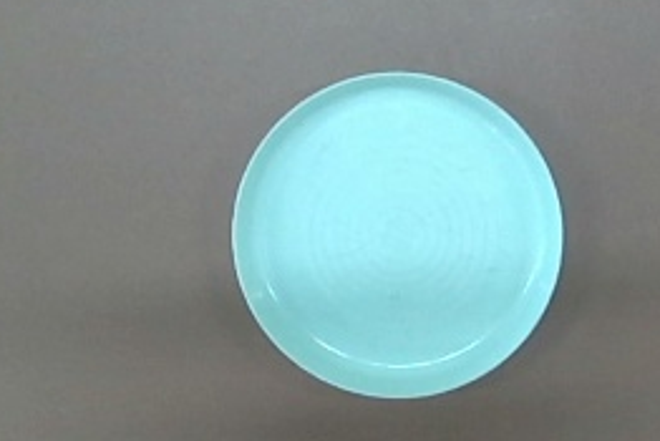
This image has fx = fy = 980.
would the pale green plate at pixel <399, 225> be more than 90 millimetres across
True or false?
true
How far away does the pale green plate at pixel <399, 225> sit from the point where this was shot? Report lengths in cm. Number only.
56.1
